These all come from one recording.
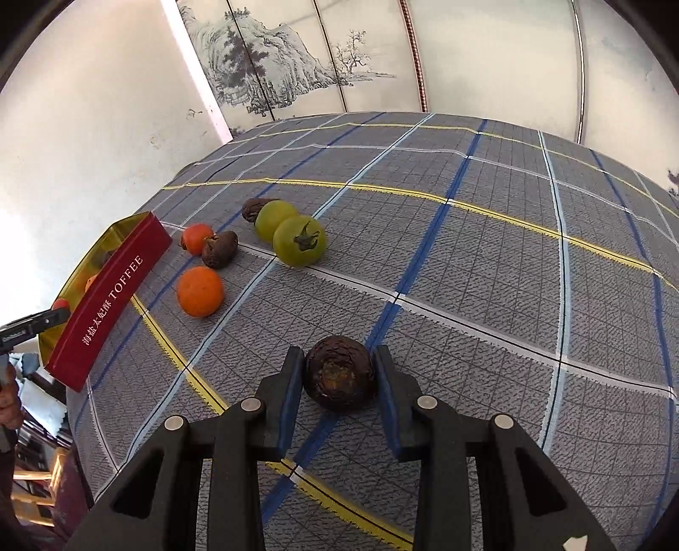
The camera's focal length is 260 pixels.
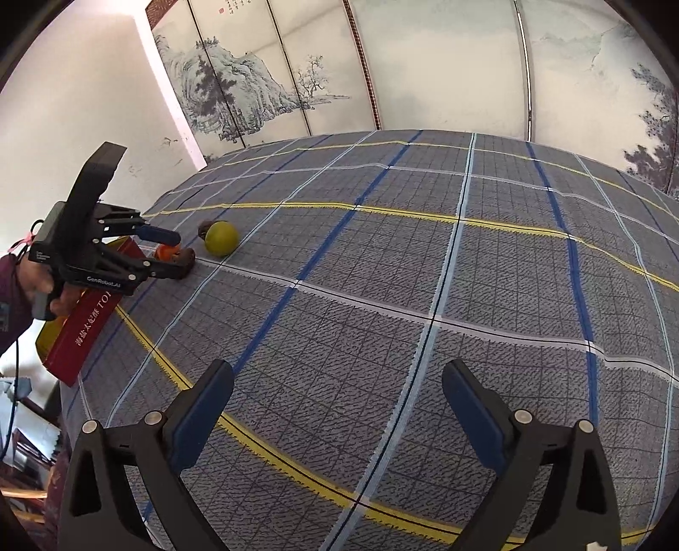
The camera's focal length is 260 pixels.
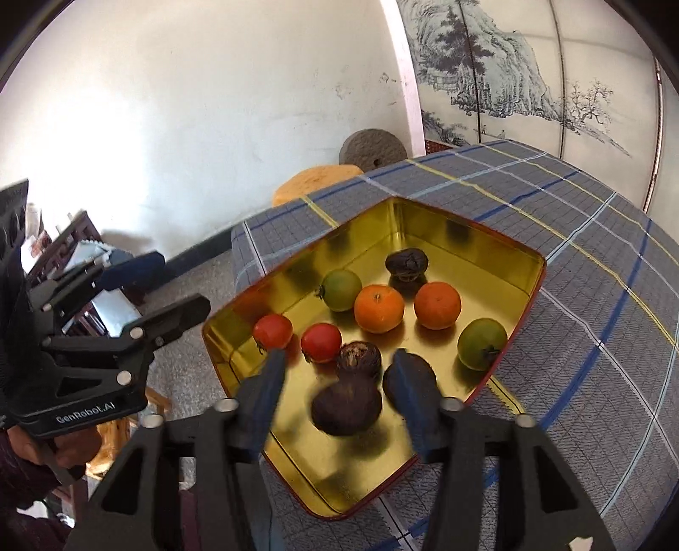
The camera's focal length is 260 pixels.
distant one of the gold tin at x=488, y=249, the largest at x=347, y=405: The gold tin
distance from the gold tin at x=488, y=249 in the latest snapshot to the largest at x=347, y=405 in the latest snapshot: 183 millimetres
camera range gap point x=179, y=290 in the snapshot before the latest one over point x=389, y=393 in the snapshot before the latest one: 113 millimetres
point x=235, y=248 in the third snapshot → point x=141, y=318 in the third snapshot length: 274 millimetres
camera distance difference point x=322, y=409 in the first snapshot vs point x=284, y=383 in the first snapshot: 30 millimetres
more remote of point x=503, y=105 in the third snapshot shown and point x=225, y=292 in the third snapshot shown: Point x=225, y=292 in the third snapshot shown
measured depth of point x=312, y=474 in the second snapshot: 104 millimetres
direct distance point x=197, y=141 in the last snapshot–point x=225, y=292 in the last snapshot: 895 millimetres
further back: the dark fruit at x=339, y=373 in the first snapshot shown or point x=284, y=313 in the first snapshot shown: Point x=284, y=313 in the first snapshot shown
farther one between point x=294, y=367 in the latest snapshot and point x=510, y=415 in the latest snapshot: Point x=294, y=367 in the latest snapshot
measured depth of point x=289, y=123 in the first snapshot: 556 millimetres
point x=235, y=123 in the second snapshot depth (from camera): 1220 millimetres
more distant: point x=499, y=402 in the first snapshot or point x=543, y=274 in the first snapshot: Point x=543, y=274 in the first snapshot
